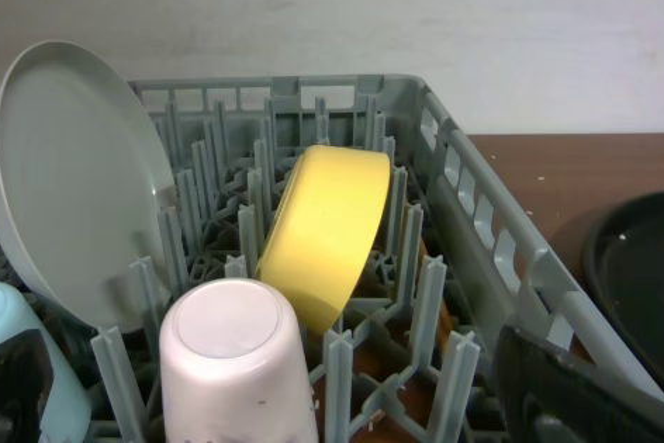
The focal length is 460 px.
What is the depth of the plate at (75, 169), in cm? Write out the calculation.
Actual span ≈ 17.0 cm
Edges: (24, 52), (135, 329)
Span in the image = √((135 − 24)² + (329 − 52)²) = 298 px
Distance from the camera = focal length × actual span / span in the image = 460 × 17.0 / 298 = 26.2 cm
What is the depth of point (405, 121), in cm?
51.4
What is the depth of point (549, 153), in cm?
54.8
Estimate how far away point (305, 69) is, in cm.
58.2
